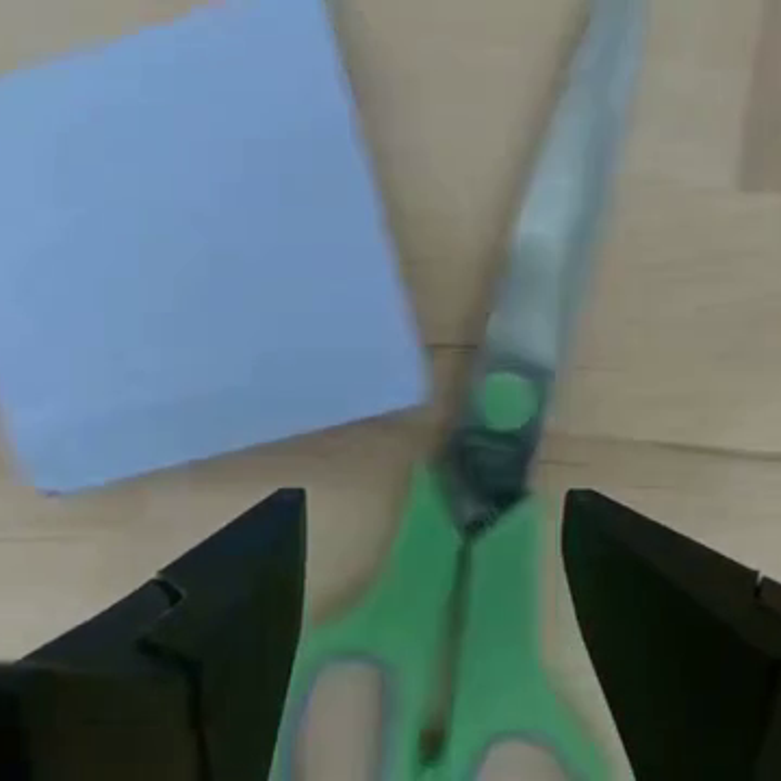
Along the camera axes (x right, y down, z forward), how far is the pale blue notepad from the camera in each direction? Give signed values in millimetres. (-35, -28, 124)
With x right, y down, z forward as the camera axes, give the position of the handles relative to the gripper's fingertips in millimetres. (1, 30, 24)
